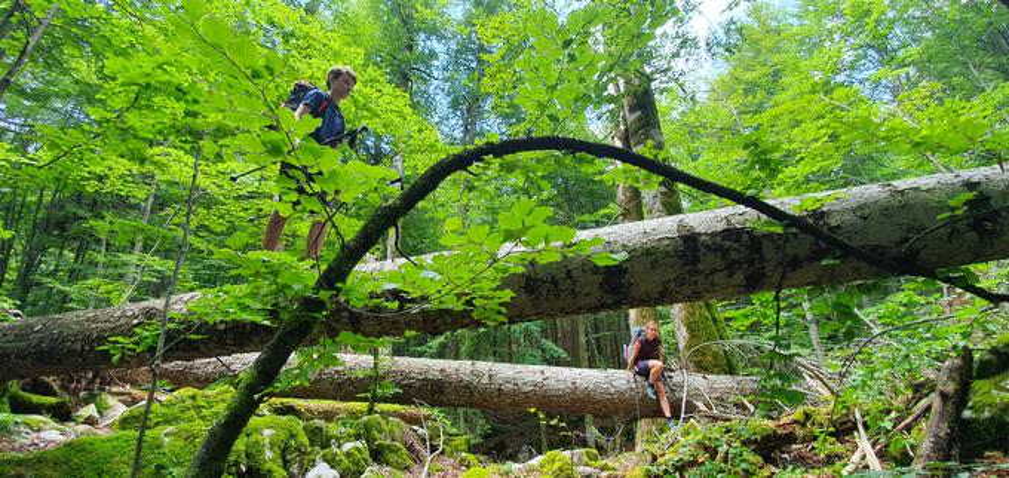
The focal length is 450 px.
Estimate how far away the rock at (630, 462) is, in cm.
453.7
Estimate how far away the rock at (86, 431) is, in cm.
498.0
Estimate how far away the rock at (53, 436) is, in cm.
468.0
